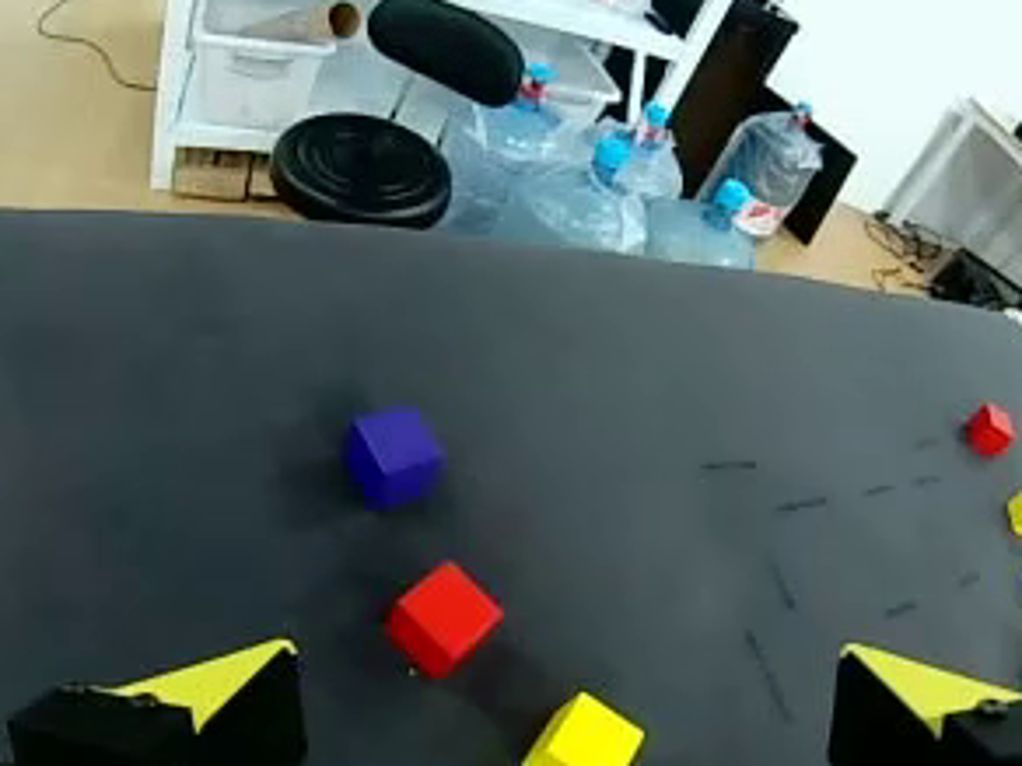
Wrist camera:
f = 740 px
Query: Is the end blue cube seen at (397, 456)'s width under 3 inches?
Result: Yep
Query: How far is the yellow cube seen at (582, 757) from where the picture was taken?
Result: 9.6 inches
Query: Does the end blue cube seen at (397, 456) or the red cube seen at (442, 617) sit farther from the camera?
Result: The end blue cube
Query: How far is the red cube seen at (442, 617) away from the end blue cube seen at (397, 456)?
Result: 2.9 inches
